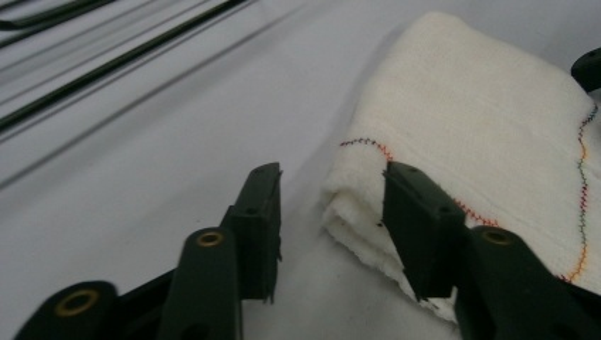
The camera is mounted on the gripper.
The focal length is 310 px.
depth reading for the spot at pixel (433,27): 6.7 inches
the spot at pixel (379,190) depth (from camera): 4.5 inches
the cloth at (481,121) distance from viewpoint: 5.7 inches
lens-to-spot at pixel (326,257) distance: 5.0 inches
the spot at pixel (284,153) z distance from camera: 5.7 inches
dist the spot at pixel (379,190) to the cloth at (481,121): 2.8 inches
distance camera to the spot at pixel (81,268): 4.5 inches
the spot at pixel (264,40) depth from viewpoint: 6.9 inches
